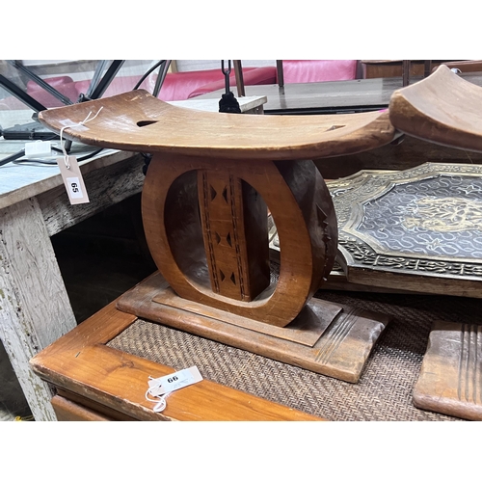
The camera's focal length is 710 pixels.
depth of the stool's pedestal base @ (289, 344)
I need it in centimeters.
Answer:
The camera sees the stool's pedestal base @ (289, 344) at a depth of 77.0 centimeters.
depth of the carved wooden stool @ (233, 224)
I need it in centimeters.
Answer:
The camera sees the carved wooden stool @ (233, 224) at a depth of 76.8 centimeters.
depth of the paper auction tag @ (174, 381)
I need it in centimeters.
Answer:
The camera sees the paper auction tag @ (174, 381) at a depth of 75.5 centimeters.
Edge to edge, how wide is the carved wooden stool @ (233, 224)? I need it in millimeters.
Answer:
The width of the carved wooden stool @ (233, 224) is 396 millimeters.
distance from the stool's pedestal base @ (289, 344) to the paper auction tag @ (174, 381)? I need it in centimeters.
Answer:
distance from the stool's pedestal base @ (289, 344) to the paper auction tag @ (174, 381) is roughly 13.0 centimeters
